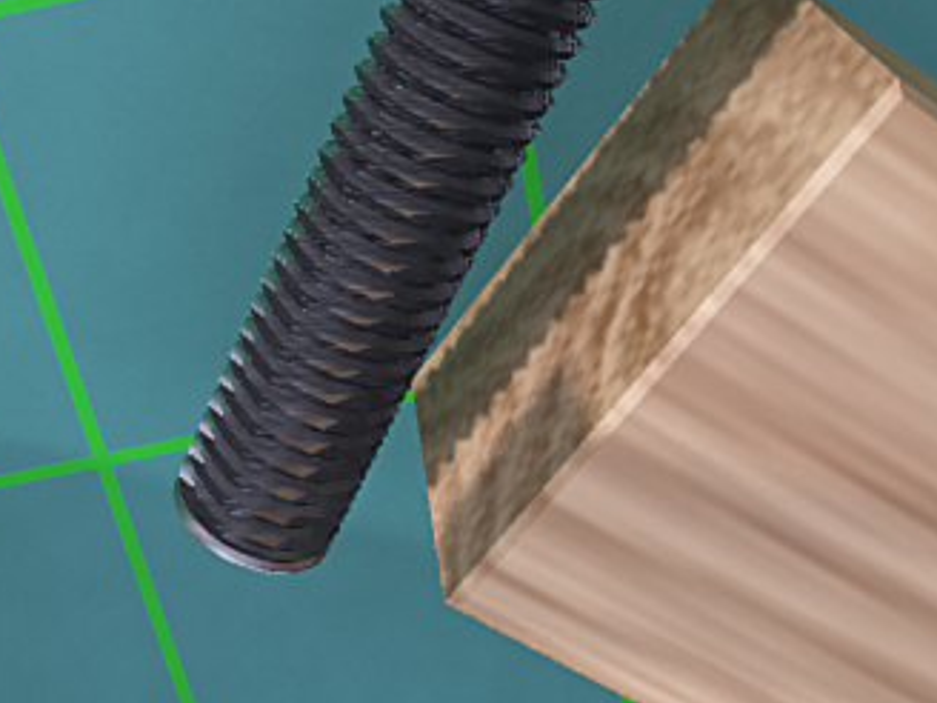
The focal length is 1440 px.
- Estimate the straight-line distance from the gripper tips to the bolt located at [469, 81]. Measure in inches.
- 1.0 inches, roughly.
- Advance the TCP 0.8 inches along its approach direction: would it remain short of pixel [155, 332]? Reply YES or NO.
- YES
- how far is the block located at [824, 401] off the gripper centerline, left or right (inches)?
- Approximately 1.1 inches to the right.
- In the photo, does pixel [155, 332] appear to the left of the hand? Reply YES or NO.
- YES
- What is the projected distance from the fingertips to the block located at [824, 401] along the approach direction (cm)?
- Roughly 0.8 centimetres.
